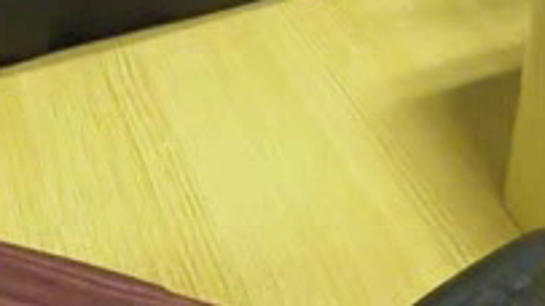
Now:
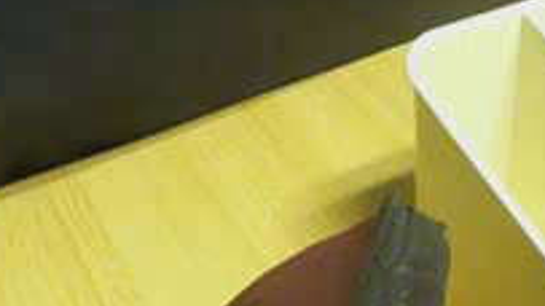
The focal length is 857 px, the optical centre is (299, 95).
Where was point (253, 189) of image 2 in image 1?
[329, 77]
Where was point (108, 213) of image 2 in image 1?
[168, 91]
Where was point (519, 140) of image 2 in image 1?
out of view
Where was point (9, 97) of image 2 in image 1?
out of view
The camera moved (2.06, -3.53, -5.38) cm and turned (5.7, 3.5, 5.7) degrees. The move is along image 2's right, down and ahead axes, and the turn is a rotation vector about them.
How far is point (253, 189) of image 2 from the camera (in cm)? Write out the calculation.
Same point in image 1: (329, 77)
Lens distortion: too large to triangulate
Depth ≈ 63.8 cm
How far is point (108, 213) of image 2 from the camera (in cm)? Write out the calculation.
Same point in image 1: (168, 91)
Lens distortion: too large to triangulate
Depth ≈ 62.7 cm
